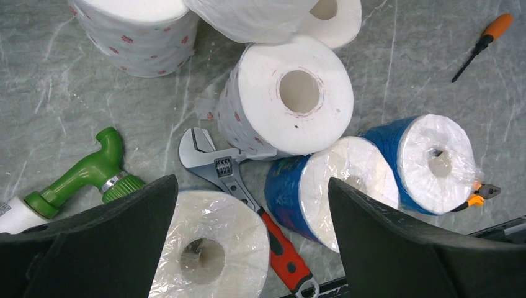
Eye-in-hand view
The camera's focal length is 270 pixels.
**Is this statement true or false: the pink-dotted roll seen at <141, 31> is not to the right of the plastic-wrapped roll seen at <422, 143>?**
true

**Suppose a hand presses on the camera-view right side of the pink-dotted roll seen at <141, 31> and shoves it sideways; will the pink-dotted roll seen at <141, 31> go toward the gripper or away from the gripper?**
away from the gripper

